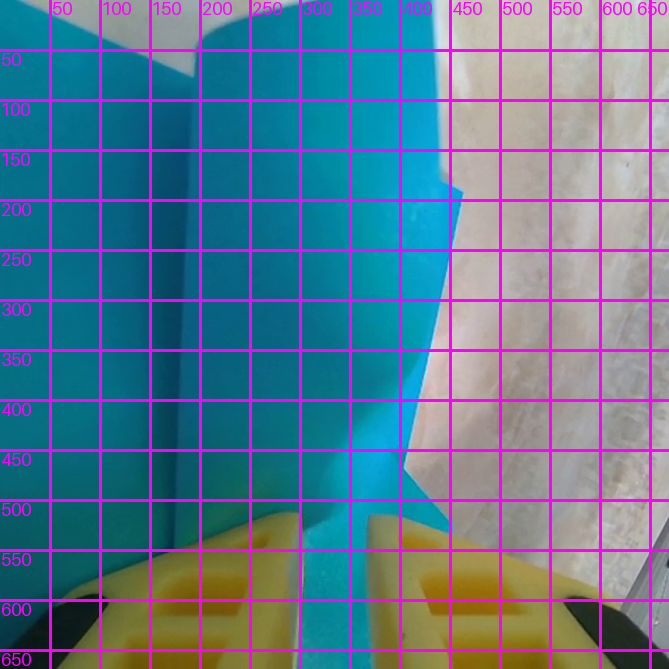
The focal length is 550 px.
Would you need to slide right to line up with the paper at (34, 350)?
No

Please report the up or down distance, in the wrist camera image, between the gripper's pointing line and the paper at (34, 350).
Up by 0.05 meters

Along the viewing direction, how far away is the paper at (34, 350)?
Approximately 0.06 meters

